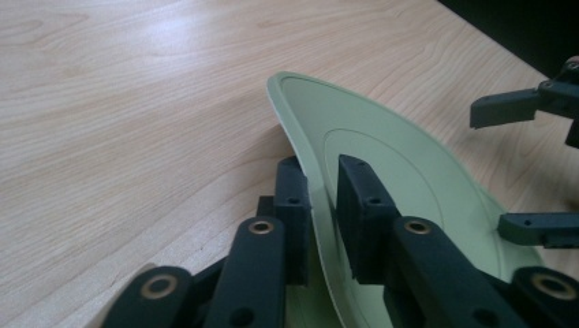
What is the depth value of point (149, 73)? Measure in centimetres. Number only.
18.2

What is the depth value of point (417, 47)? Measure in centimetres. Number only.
30.0

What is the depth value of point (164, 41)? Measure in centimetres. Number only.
20.1

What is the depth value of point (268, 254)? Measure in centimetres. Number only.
6.1

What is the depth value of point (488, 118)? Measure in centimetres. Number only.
21.7

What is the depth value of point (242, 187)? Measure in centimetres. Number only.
15.7

